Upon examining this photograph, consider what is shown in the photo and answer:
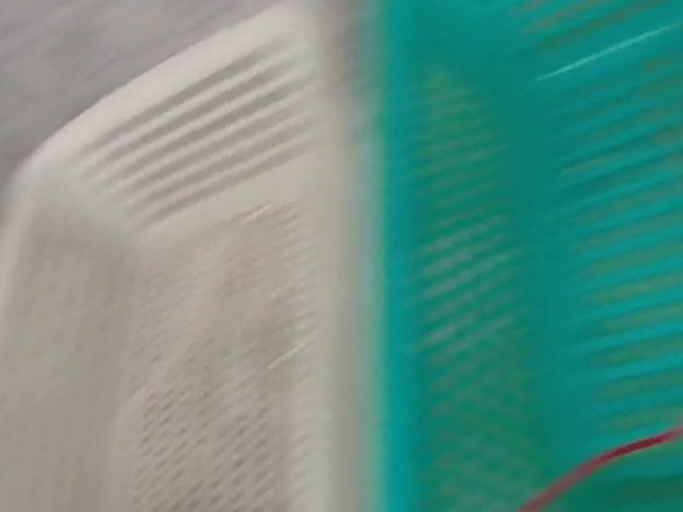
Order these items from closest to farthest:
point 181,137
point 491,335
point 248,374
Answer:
point 491,335 < point 248,374 < point 181,137

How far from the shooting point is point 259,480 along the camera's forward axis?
461mm

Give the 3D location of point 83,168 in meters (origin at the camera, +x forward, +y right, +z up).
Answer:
(0.578, -0.181, 0.062)

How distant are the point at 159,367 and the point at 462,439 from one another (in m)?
0.273

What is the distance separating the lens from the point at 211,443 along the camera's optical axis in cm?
49.3

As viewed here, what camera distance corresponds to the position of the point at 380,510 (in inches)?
11.77

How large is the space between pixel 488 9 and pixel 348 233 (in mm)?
144

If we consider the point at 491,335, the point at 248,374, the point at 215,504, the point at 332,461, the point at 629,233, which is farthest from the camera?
the point at 248,374

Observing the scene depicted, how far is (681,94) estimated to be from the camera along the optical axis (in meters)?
0.431

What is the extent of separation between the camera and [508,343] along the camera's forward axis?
38.5 cm

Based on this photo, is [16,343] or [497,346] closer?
[497,346]

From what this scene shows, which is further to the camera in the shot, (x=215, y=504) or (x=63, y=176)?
(x=63, y=176)

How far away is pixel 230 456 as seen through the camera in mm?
479

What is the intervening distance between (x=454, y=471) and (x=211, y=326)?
0.252 m

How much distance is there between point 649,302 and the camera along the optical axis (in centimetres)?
39.0

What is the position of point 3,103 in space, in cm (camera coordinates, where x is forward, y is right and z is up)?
(68.5, -28.4, 12.9)

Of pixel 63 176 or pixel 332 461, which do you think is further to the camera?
pixel 63 176

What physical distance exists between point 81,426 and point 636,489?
0.333 m

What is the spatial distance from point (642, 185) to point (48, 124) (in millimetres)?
489

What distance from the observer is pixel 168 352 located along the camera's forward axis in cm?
55.2

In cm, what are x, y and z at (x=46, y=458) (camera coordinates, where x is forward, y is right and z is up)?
(50.1, -18.2, -12.5)

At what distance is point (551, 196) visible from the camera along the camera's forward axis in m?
0.444

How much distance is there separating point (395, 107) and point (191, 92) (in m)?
0.178
